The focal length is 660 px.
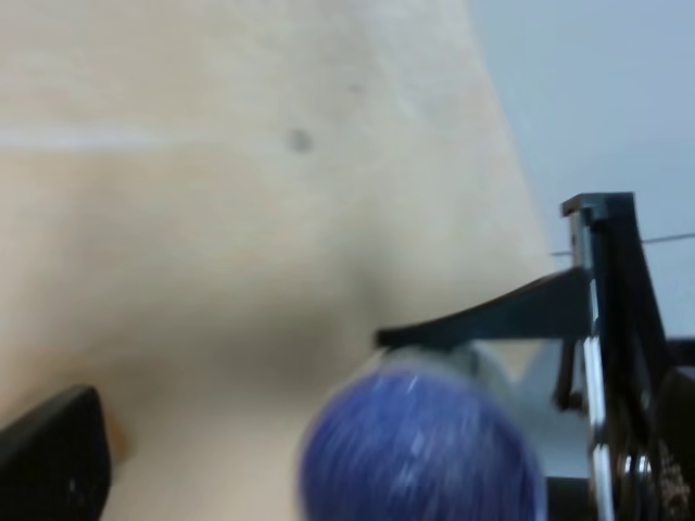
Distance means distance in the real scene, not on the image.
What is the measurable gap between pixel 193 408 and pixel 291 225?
12.1cm

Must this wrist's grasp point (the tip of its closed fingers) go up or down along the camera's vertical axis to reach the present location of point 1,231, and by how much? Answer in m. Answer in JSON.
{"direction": "up", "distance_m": 0.044}

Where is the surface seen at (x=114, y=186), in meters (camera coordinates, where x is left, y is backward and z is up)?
(0.119, -0.332, 0.039)

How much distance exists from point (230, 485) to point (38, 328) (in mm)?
123

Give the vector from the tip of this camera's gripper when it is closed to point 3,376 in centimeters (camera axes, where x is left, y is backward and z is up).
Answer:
(15.1, -15.7, -1.7)

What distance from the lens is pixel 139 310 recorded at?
325 millimetres

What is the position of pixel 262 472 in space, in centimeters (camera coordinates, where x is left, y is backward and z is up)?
(4.8, -35.2, -11.1)

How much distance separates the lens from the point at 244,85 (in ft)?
1.307

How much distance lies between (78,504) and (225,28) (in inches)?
14.10

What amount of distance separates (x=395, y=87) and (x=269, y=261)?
179mm

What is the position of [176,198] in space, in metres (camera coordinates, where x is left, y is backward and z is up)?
(0.094, -0.352, 0.035)

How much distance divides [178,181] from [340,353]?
0.455 feet

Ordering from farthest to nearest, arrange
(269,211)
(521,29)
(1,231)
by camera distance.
(521,29) → (269,211) → (1,231)

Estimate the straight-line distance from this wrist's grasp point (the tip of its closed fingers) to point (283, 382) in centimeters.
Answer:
25.4

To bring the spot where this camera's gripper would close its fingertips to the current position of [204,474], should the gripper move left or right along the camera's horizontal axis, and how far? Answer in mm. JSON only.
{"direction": "left", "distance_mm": 78}

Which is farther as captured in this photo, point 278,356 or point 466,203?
point 466,203

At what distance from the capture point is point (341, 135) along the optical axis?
43.7 cm

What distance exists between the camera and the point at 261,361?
0.365 meters

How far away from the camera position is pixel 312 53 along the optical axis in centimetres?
43.8

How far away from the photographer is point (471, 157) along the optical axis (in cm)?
51.9

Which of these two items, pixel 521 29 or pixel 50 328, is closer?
pixel 50 328

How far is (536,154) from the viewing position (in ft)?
1.677

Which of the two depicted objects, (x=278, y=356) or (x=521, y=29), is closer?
(x=278, y=356)

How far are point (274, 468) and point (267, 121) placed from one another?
20.3 cm

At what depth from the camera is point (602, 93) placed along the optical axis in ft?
1.580

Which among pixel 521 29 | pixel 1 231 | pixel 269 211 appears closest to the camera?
pixel 1 231

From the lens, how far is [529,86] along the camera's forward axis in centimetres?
51.0
